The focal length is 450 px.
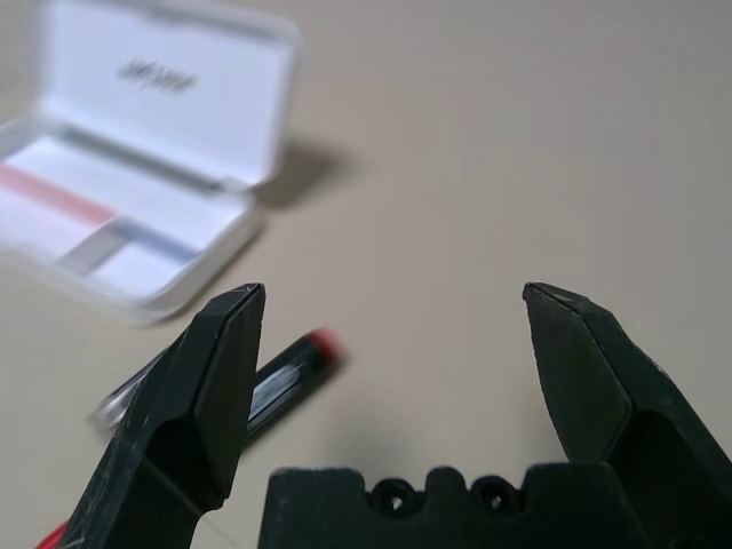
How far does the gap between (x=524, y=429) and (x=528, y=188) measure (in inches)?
6.49

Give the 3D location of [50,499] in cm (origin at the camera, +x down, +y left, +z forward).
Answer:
(8.4, 11.5, 16.6)

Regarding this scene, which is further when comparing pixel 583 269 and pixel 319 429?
pixel 583 269

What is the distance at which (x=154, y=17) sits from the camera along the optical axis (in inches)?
10.05

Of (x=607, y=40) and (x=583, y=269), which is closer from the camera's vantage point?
(x=583, y=269)

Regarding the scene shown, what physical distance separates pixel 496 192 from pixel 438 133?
0.248 ft

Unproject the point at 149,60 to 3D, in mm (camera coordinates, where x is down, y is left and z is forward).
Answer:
(-127, 124, 263)

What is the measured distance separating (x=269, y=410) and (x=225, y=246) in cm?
9.9

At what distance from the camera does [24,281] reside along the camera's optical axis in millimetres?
232

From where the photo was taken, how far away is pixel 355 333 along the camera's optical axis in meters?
0.212

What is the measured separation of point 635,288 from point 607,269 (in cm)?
1.7

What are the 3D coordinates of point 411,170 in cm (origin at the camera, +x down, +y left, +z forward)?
(-6.9, -3.5, 29.9)

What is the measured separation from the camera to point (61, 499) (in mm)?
165

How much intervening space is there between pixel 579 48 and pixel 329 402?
1.430ft

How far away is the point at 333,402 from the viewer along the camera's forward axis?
7.46 inches

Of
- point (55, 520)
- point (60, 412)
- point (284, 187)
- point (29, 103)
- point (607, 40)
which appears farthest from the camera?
point (607, 40)

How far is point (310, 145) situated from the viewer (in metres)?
0.318

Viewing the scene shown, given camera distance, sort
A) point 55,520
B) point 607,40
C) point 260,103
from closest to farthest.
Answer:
point 55,520, point 260,103, point 607,40

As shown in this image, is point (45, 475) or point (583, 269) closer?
point (45, 475)

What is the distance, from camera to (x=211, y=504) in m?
0.088

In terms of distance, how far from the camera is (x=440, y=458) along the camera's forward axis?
174 millimetres

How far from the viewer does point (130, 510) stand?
0.208 feet

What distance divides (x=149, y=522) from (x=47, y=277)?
0.215 metres
